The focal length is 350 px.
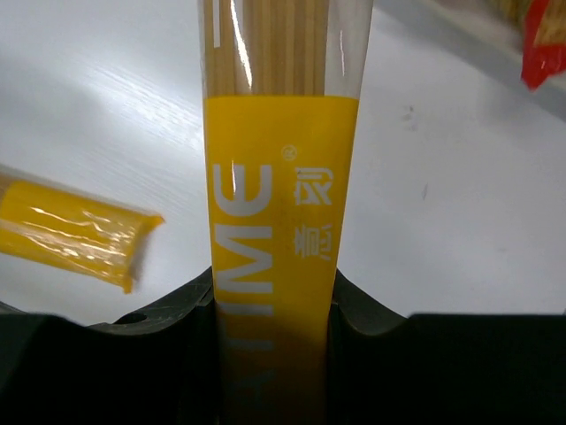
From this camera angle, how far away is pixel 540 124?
40.2cm

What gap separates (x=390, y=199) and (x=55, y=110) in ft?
1.260

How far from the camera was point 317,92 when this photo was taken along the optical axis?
7.9 cm

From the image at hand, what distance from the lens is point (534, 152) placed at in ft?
1.327

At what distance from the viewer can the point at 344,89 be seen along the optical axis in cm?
8.1

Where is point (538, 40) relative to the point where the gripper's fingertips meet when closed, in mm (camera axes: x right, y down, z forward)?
(199, -152, 119)

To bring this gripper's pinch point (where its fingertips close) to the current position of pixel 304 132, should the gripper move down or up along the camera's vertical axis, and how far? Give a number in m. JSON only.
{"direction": "up", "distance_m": 0.037}

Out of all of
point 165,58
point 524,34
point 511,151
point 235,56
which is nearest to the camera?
point 235,56

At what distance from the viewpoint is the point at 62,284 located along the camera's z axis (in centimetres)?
39.0

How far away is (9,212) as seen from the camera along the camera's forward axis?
0.355m

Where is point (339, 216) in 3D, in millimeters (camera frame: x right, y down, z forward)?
(12, 2, 84)

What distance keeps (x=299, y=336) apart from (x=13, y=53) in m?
0.478

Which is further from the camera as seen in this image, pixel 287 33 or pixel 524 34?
pixel 524 34

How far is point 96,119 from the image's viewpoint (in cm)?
37.6

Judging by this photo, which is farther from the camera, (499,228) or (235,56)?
(499,228)

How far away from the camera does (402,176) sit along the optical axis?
1.308 feet

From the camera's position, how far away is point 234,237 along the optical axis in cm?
8.2

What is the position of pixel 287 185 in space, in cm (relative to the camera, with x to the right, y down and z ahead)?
(-0.1, -0.6, 8.0)

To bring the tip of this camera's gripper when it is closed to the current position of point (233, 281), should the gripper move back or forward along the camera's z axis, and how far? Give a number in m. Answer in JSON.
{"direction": "back", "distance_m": 0.065}

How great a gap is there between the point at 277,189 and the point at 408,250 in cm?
36.0

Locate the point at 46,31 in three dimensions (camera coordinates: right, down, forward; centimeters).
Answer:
(-26.0, -18.9, 36.4)

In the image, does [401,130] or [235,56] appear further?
[401,130]

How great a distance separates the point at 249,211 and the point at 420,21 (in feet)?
1.314

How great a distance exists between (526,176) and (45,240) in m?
0.542

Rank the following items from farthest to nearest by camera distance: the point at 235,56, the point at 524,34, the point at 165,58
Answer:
the point at 165,58, the point at 524,34, the point at 235,56

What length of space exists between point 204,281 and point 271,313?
29 millimetres

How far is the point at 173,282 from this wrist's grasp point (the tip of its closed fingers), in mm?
285
